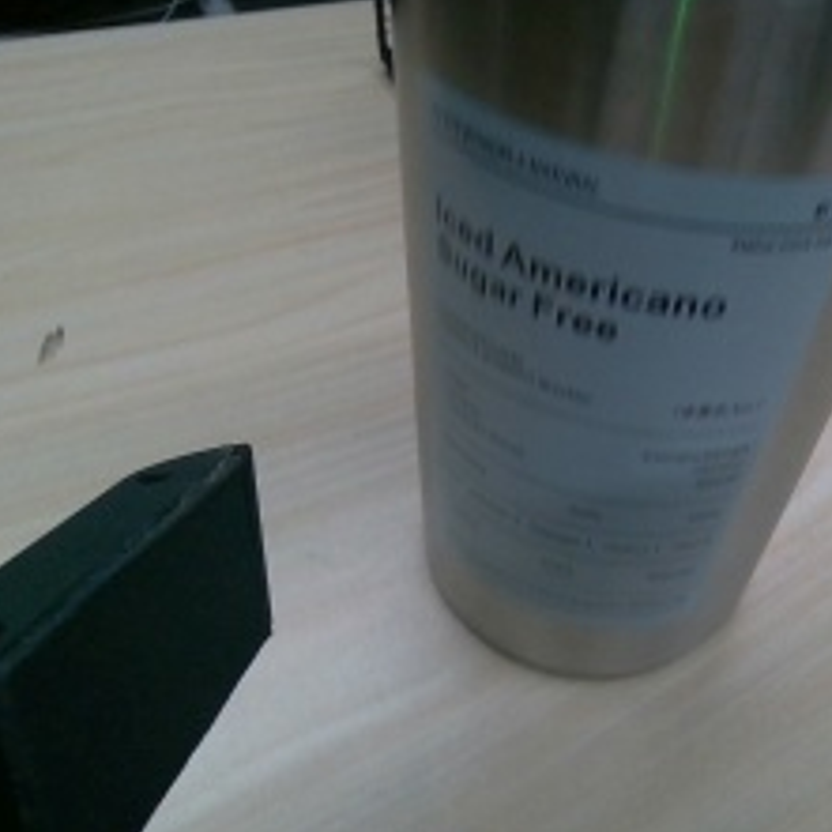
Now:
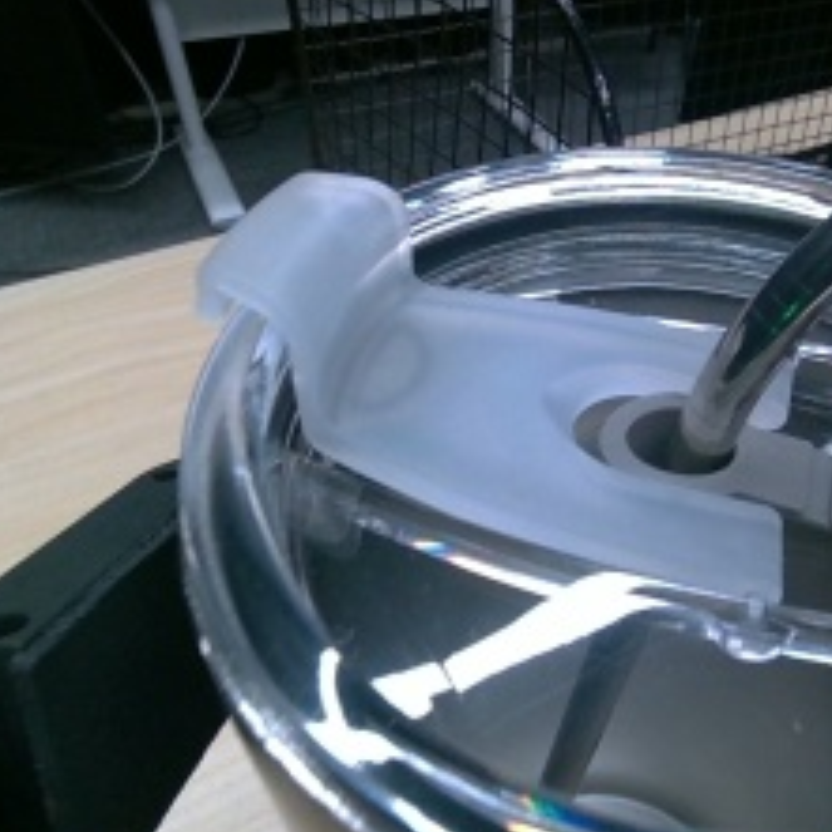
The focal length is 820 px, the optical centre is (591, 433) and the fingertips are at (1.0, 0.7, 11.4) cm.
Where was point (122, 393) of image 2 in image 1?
[187, 125]
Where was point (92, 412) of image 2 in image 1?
[159, 136]
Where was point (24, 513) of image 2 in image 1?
[102, 203]
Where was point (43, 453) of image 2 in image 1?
[116, 163]
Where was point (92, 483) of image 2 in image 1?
[164, 188]
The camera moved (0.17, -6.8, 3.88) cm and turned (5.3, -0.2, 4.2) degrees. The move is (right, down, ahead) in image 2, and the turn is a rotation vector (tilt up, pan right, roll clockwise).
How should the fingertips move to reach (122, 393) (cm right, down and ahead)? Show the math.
Match in image 1: (187, 125)
Lens distortion: small
Without the rotation = (187, 125) rotated by (-5.3, 0.2, -4.2) degrees = (184, 238)
Disparity in y = 238 - 393 = -155 px
Pixels from centre = 238 - 433 = -195 px
Depth = (focal length * move down - pixels from centre * move ahead) / disparity = (820 * (-6.8) - (-195) * 3.88) / (-155) = (-5576 - (-756.6)) / (-155) = -4819.4 / (-155) = 31.1 cm
Right of the camera ~ -18.0 cm
Down from the camera ~ -1.5 cm
Offset = (right, down, depth) - fingertips = (-18.0, -1.5, 31.1) - (1.0, 0.7, 11.4) = (-19.0, -2.2, 19.7) cm
If I closed now, would that point be between the fingertips? no
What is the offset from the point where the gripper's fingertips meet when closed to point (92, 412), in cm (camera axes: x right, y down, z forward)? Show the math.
Match in image 1: (159, 136)
Lens distortion: small
Without the rotation = (159, 136) rotated by (-5.3, 0.2, -4.2) degrees = (157, 251)
Disparity in y = 251 - 412 = -161 px
Pixels from centre = 251 - 433 = -182 px
Depth = (focal length * move down - pixels from centre * move ahead) / disparity = (820 * (-6.8) - (-182) * 3.88) / (-161) = (-5576 - (-706.16)) / (-161) = -4869.84 / (-161) = 30.2 cm
Right of the camera ~ -18.6 cm
Down from the camera ~ -0.8 cm
Offset = (right, down, depth) - fingertips = (-18.6, -0.8, 30.2) - (1.0, 0.7, 11.4) = (-19.6, -1.5, 18.8) cm
If I closed now, would that point be between the fingertips? no
